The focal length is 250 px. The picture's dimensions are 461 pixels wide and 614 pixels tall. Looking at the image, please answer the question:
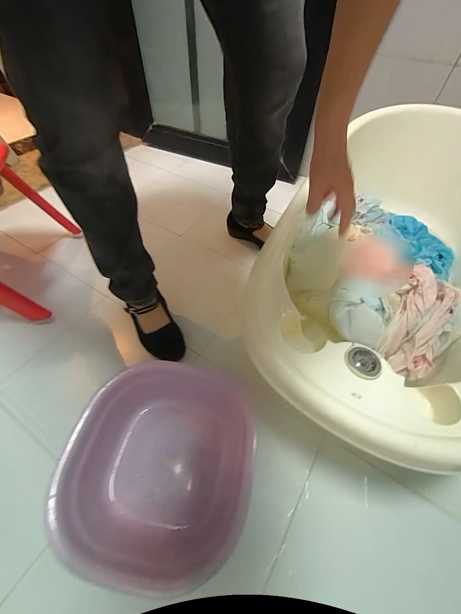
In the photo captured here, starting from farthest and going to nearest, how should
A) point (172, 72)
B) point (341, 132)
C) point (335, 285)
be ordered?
point (172, 72), point (335, 285), point (341, 132)

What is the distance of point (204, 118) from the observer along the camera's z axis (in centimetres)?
99.9

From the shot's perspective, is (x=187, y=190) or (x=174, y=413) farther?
(x=187, y=190)

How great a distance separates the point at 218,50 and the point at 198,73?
101 millimetres

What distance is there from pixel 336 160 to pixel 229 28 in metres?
0.277

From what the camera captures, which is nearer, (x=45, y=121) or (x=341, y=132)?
(x=45, y=121)

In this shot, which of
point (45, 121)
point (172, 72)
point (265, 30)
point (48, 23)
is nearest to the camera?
point (48, 23)

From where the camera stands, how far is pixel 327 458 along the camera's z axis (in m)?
0.453

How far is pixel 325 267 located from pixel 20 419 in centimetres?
67.9

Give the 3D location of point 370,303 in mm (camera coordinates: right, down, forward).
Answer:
(273, -6, 490)

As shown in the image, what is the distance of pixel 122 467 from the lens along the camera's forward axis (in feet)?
1.389

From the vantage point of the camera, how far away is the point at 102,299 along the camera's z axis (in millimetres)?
641

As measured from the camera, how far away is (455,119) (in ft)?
2.221

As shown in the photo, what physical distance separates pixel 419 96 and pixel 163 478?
1.167 meters

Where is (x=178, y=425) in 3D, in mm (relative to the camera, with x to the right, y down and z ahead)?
(-100, 228, 481)

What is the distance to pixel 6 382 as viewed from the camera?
0.515 metres

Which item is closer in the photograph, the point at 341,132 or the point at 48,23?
the point at 48,23

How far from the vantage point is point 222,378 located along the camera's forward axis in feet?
1.714

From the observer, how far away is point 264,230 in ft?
2.397

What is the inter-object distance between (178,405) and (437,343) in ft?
1.667

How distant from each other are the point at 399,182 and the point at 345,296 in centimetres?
56.4

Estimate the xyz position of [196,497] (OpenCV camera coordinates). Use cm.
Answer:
(-5.5, 31.0, 40.8)

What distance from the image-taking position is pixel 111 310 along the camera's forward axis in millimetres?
617
